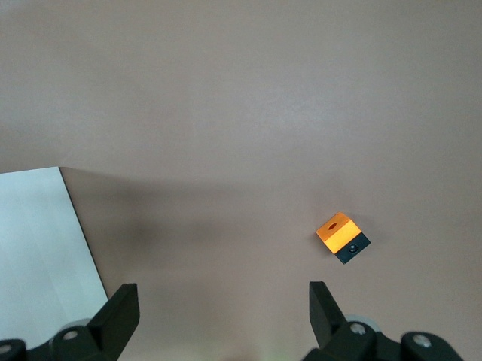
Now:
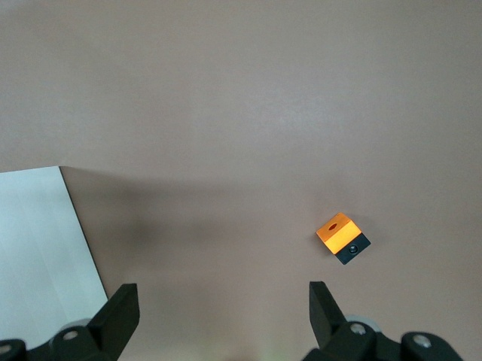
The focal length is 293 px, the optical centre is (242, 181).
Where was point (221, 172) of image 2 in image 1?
[220, 172]
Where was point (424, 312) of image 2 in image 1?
[424, 311]
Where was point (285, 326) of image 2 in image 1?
[285, 326]
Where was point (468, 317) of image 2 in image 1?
[469, 317]
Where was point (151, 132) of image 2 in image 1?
[150, 133]
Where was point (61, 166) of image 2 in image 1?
[61, 167]
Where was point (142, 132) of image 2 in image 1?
[142, 133]
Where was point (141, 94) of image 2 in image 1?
[141, 94]
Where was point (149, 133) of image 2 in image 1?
[148, 133]
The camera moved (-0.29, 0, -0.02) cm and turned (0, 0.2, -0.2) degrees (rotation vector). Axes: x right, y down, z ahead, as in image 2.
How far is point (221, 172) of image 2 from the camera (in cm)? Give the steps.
In image 1: (220, 172)
Lens distortion: small
With the camera's turn undone = (220, 172) rotated by (0, -0.2, 0.2) degrees = (219, 172)
Shift in x = 219 - 221 = -2 px, too small to triangulate
Estimated depth ~ 64.8 cm
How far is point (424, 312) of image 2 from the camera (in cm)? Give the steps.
In image 1: (424, 311)
Lens distortion: small
With the camera's turn undone = (424, 311) rotated by (0, -0.2, 0.2) degrees = (422, 311)
Shift in x = 422 - 424 = -2 px, too small to triangulate
Estimated depth ~ 68.8 cm
